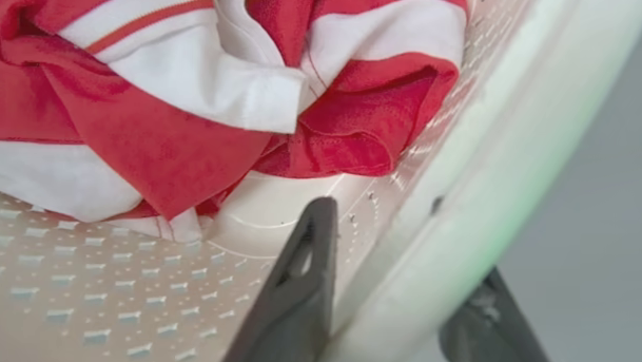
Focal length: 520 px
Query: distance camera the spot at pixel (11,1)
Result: 20.3 centimetres
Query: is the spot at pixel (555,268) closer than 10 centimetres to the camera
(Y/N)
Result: N
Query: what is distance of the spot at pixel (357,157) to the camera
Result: 23.8 centimetres
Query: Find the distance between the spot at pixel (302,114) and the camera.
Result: 23.9 centimetres
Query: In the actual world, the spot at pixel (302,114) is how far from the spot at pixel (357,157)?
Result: 3.2 centimetres
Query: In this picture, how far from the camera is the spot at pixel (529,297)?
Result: 25.5 centimetres
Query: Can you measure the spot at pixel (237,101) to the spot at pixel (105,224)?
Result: 8.1 centimetres
